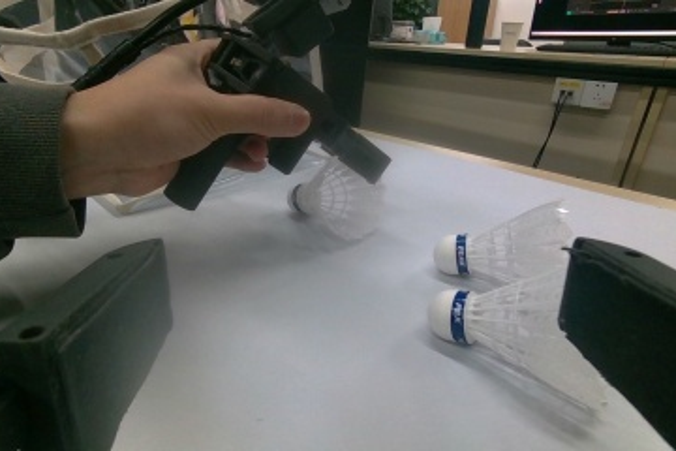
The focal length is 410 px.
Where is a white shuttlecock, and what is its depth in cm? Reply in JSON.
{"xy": [504, 318], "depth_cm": 17.7}
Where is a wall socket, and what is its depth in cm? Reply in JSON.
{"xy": [592, 94], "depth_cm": 122.8}
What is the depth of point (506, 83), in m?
1.388
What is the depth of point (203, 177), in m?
0.249
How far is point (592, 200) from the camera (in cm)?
38.4
